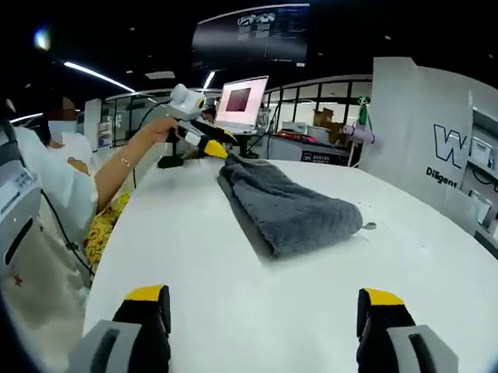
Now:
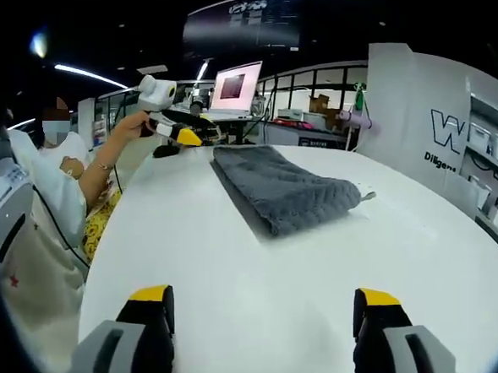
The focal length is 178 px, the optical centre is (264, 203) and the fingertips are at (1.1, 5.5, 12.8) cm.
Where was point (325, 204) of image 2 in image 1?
[327, 228]
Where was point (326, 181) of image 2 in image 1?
[330, 201]
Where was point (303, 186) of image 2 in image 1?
[307, 208]
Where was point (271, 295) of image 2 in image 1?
[271, 315]
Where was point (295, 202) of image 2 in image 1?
[300, 226]
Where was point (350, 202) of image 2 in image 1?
[351, 226]
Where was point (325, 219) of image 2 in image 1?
[327, 242]
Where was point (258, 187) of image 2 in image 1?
[264, 208]
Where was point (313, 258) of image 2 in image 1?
[313, 281]
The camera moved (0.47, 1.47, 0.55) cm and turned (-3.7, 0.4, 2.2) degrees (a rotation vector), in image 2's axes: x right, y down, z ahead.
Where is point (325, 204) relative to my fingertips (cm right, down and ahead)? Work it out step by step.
In image 1: (327, 228)
Lens distortion: small
With the camera's turn undone = (327, 228) rotated by (3.7, -0.4, -2.2) degrees = (326, 214)
Disparity in y = 214 - 204 = 10 px
Pixels from centre = 214 - 203 = 11 px
Depth = (focal length · move down - pixels from centre · move ahead) / disparity = (178 · 1.47 - 11 · 0.55) / 10 = (261.66 - 6.05) / 10 = 255.61 / 10 = 25.6 cm
Right of the camera ≈ 9.1 cm
Down from the camera ≈ 0.2 cm
Offset = (right, down, depth) - fingertips = (9.1, 0.2, 25.6) - (1.1, 5.5, 12.8) = (8.0, -5.3, 12.8) cm
Between the fingers? no
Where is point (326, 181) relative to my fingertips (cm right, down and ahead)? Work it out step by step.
In image 1: (330, 201)
Lens distortion: small
With the camera's turn undone = (330, 201) rotated by (3.7, -0.4, -2.2) degrees = (328, 187)
Disparity in y = 187 - 181 = 6 px, too small to triangulate
Estimated depth ≈ 29.4 cm
Right of the camera ≈ 10.8 cm
Down from the camera ≈ -3.9 cm
Offset = (right, down, depth) - fingertips = (10.8, -3.9, 29.4) - (1.1, 5.5, 12.8) = (9.7, -9.4, 16.6) cm
Between the fingers? no
